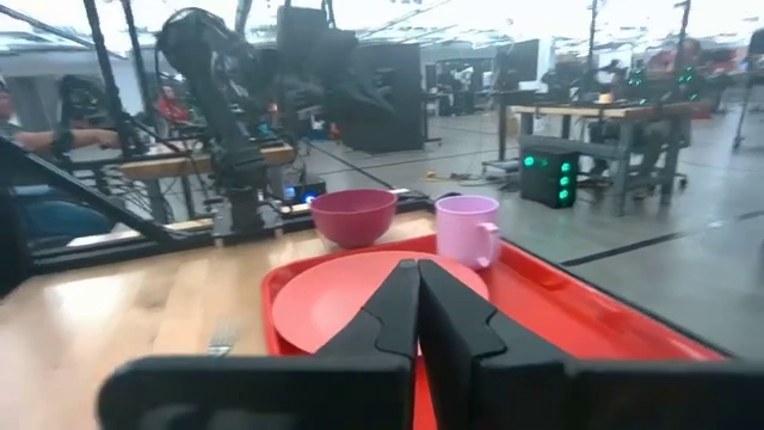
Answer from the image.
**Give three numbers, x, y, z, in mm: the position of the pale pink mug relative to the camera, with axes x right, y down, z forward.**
(120, 3, 505)

